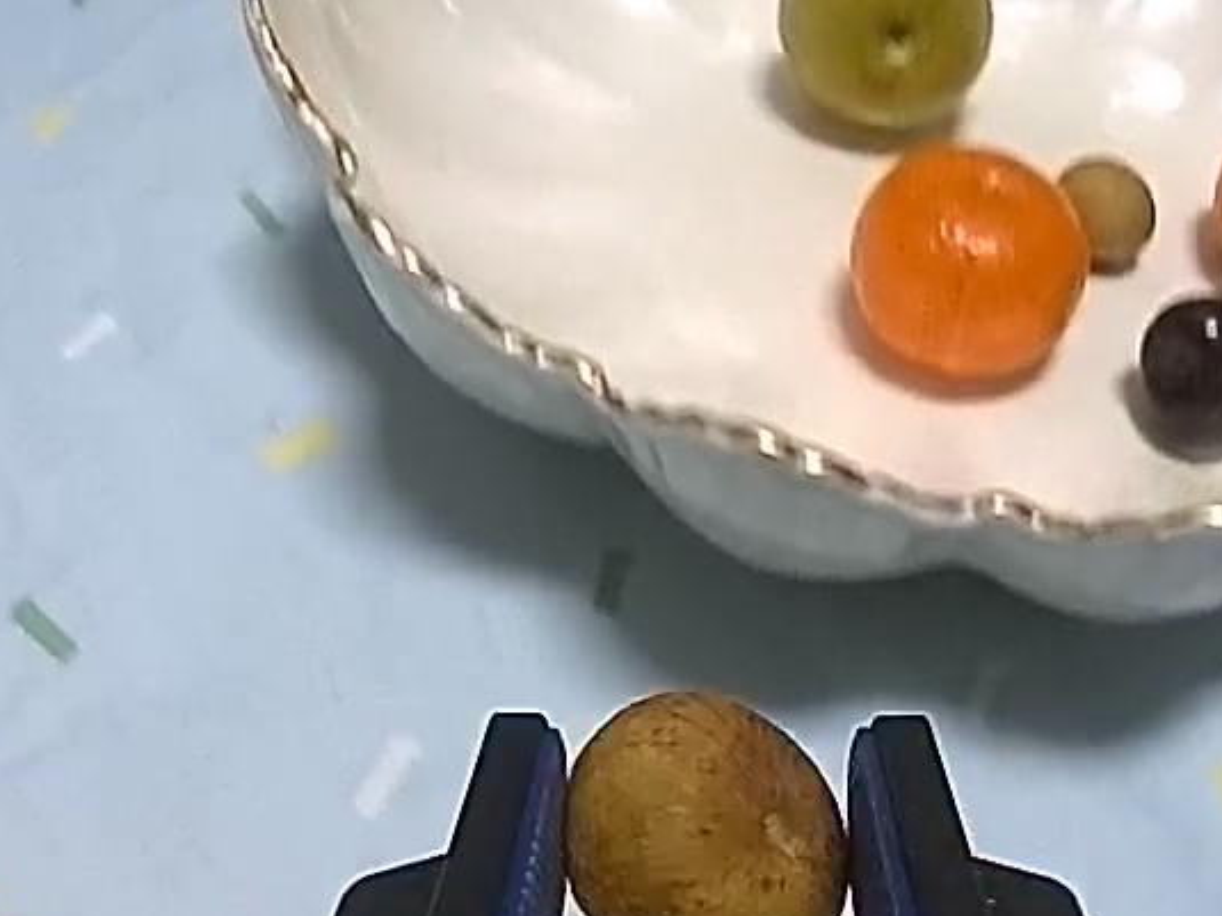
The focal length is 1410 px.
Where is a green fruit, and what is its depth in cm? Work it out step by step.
Position in the image: (880, 17)
Edges: (779, 18), (991, 30)
Size in the image = √((991 - 779)² + (30 - 18)²) = 212 px
True size ≈ 4.7 cm
Distance from the camera = focal length × true size / size in the image = 1410 × 4.7 / 212 = 31.3 cm
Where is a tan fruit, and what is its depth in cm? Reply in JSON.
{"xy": [702, 821], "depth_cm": 11.4}
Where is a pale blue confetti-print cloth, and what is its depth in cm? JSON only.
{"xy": [55, 595], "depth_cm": 22.0}
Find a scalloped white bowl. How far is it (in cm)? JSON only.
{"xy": [588, 213], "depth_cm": 29.0}
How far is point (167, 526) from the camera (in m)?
0.234
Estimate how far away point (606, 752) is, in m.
0.119
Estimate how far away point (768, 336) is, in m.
0.269
